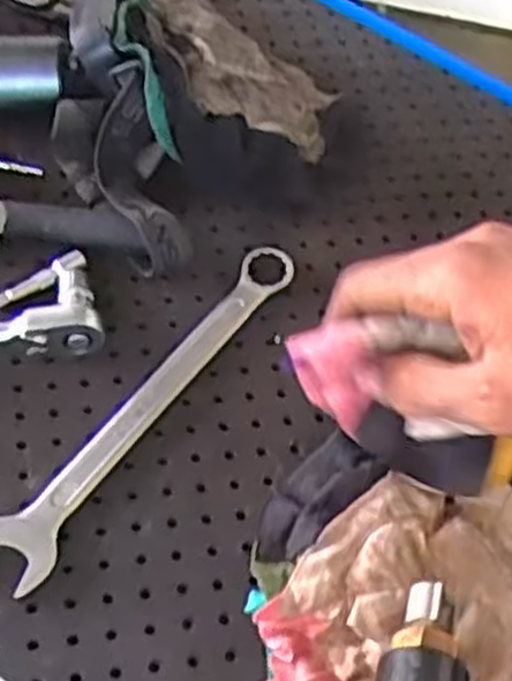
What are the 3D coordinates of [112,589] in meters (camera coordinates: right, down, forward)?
(-0.062, 0.107, 0.382)

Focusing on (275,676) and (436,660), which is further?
(275,676)

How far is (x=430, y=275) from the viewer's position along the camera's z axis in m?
0.34

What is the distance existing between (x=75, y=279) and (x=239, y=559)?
0.17 metres

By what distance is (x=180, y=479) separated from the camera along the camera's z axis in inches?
16.27

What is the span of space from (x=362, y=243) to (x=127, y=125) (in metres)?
0.14

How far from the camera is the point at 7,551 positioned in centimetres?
38.0

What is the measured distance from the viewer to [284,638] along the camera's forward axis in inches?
14.26

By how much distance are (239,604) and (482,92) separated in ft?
1.23

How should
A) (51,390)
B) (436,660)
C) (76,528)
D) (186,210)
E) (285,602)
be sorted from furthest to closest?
1. (186,210)
2. (51,390)
3. (76,528)
4. (285,602)
5. (436,660)

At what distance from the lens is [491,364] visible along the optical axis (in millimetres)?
331

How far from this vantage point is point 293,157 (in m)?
0.52

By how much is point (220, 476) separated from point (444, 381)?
12.5 centimetres

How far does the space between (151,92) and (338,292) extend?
0.575ft

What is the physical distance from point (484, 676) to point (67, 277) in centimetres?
27.4

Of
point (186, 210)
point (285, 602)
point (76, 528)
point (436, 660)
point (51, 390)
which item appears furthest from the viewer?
point (186, 210)

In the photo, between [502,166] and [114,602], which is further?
[502,166]

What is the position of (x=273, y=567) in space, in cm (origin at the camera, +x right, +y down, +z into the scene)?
(0.7, 9.5, 36.9)

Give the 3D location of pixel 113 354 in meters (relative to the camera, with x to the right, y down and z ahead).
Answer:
(-0.071, 0.008, 0.453)

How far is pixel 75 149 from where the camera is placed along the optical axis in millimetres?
515

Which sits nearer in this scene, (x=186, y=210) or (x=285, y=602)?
(x=285, y=602)

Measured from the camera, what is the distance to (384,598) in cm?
35.7

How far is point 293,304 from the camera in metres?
0.48
